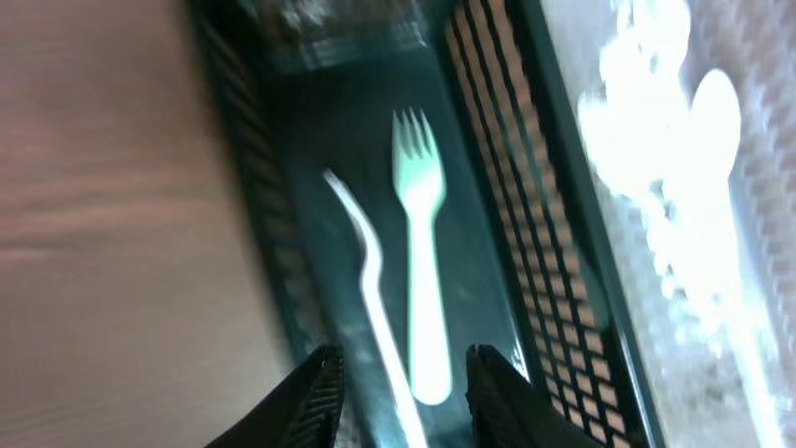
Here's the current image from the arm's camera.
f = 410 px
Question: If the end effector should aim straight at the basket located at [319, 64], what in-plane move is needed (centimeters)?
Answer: left by 4.4cm / up by 5.4cm

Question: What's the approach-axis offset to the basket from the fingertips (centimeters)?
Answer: 16.8cm

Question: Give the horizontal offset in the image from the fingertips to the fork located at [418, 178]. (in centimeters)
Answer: right by 1.1cm

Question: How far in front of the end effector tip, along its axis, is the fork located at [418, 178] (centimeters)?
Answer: 14.7cm

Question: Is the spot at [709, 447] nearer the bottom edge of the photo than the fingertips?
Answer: yes

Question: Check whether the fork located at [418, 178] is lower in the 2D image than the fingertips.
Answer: no

